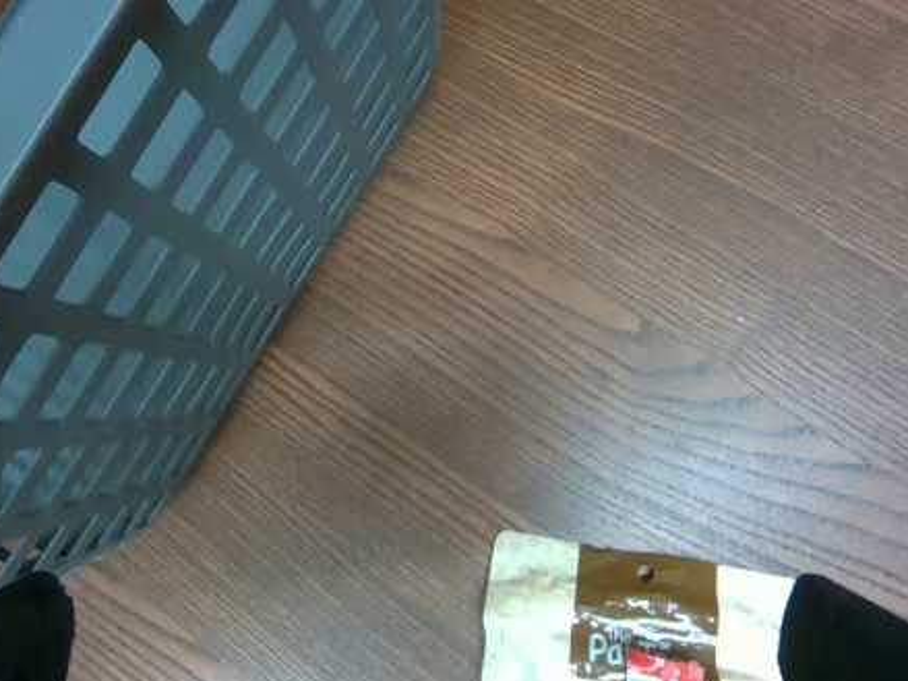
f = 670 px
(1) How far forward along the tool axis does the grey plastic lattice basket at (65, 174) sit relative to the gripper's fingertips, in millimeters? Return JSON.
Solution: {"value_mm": 76}
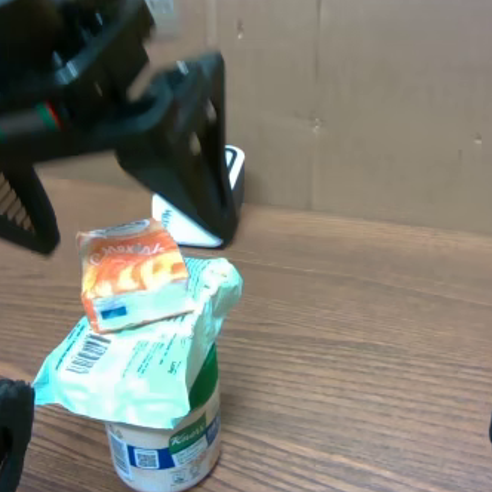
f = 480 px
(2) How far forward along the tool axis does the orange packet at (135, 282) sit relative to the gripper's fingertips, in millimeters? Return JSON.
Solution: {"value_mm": 136}
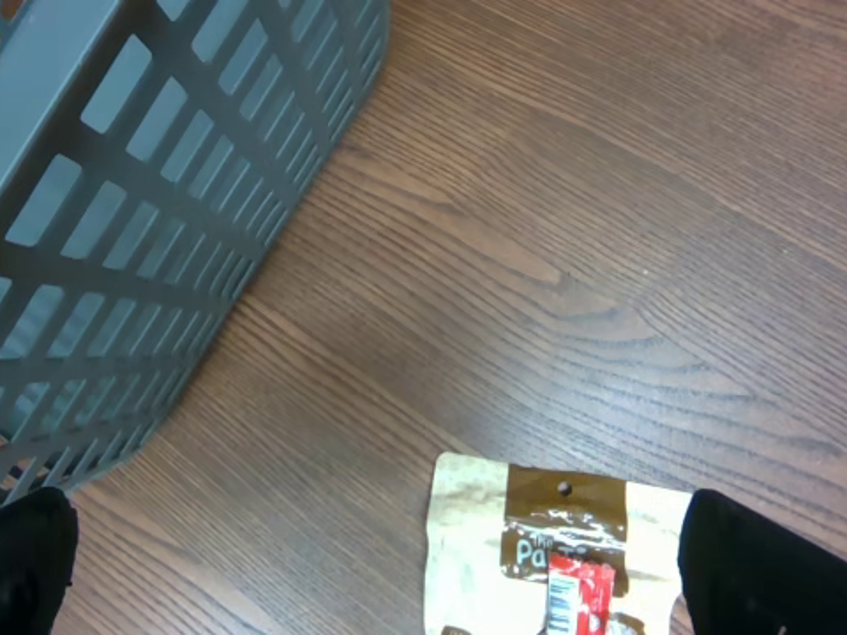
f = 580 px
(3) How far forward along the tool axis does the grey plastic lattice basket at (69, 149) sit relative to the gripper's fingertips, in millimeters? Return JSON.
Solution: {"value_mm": 76}
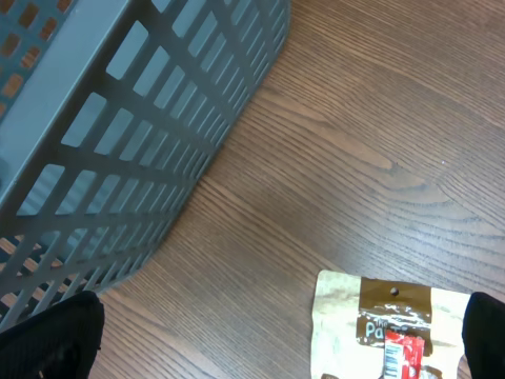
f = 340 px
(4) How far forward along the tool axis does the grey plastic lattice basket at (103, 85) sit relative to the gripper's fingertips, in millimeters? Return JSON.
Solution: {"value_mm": 78}
